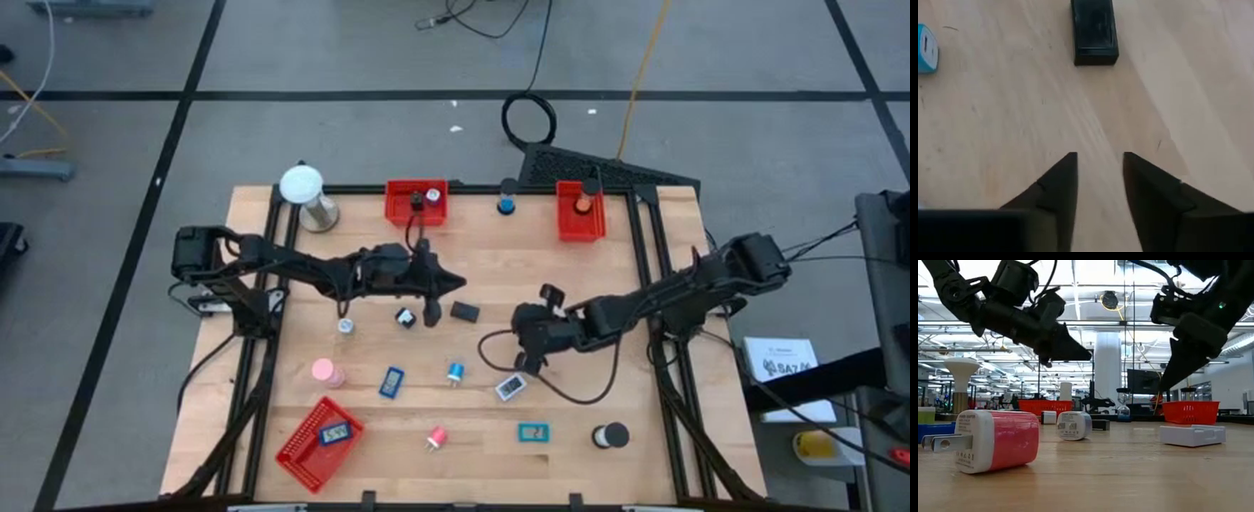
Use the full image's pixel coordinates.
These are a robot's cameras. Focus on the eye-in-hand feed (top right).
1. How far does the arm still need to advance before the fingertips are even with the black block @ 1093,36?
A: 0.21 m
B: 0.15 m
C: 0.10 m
C: 0.10 m
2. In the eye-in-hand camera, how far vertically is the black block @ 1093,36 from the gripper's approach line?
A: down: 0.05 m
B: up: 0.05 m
B: up: 0.05 m
